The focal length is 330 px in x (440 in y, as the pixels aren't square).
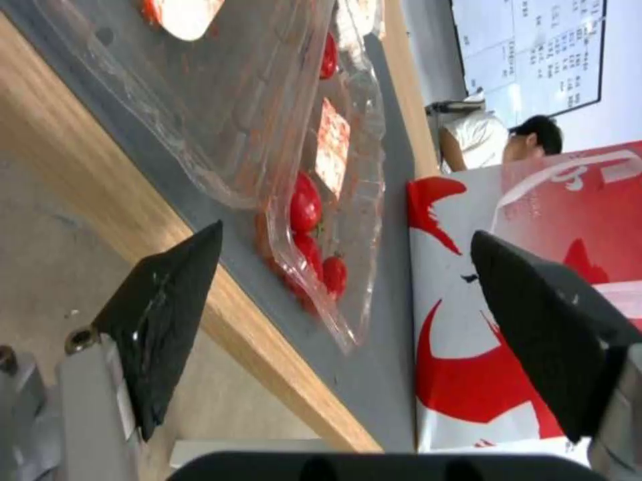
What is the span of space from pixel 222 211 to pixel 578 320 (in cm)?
13.3

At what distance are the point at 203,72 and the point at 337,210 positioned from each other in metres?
0.102

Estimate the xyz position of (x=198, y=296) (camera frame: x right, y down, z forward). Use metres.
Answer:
(-0.040, 0.013, 0.105)

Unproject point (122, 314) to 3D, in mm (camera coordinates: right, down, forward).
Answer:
(-47, 13, 77)

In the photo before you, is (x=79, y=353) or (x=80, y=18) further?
(x=80, y=18)

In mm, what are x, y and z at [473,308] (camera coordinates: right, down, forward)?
(166, 54, 351)

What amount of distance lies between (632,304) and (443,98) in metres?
3.310

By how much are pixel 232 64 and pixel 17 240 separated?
753 millimetres

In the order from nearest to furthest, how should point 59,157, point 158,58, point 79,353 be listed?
point 79,353 < point 59,157 < point 158,58

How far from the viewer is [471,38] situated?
8.938ft

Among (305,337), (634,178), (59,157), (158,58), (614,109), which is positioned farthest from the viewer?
(614,109)

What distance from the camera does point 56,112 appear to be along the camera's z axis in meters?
0.097

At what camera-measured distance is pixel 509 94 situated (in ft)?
9.668

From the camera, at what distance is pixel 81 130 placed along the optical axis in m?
0.103

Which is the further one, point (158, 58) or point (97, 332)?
point (158, 58)

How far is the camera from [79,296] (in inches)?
29.07

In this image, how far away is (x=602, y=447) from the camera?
0.237ft

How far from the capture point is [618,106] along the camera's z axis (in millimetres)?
2580

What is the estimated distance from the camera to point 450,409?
1.148ft

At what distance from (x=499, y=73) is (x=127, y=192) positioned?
3418 mm

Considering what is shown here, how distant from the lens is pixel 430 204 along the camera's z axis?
45.2cm

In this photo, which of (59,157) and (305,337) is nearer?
(59,157)

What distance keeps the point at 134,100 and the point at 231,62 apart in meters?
0.062
